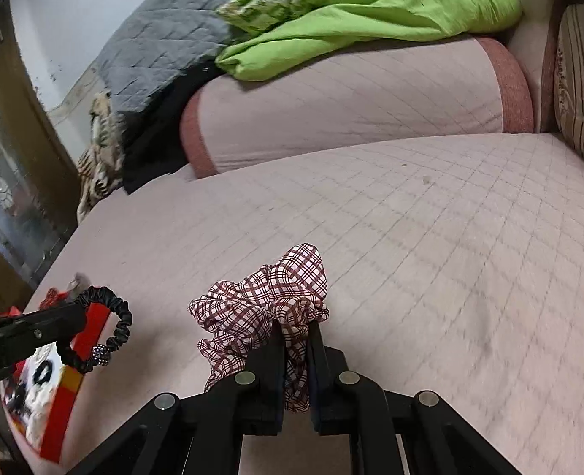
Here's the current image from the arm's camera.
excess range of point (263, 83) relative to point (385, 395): 386 millimetres.
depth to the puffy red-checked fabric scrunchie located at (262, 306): 118 millimetres.
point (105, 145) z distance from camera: 656 millimetres.
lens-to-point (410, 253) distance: 218 millimetres.
